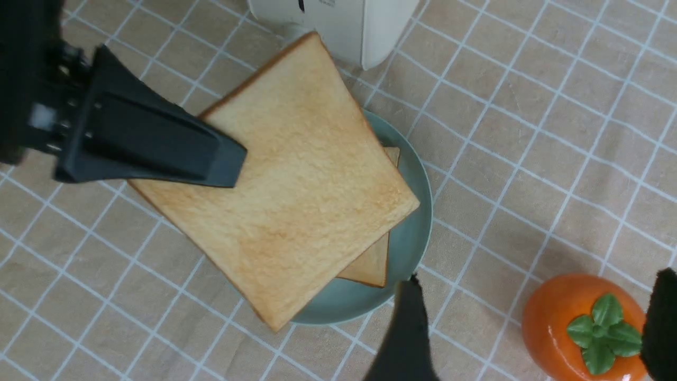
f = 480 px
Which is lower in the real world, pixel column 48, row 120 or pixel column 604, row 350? pixel column 604, row 350
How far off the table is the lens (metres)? 0.400
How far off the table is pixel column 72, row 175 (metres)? 0.223
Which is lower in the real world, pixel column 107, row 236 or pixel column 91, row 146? pixel column 107, row 236
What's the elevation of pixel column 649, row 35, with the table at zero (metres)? 0.000
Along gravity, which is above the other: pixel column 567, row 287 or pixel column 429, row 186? pixel column 567, row 287
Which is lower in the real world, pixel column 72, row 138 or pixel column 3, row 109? pixel column 72, row 138
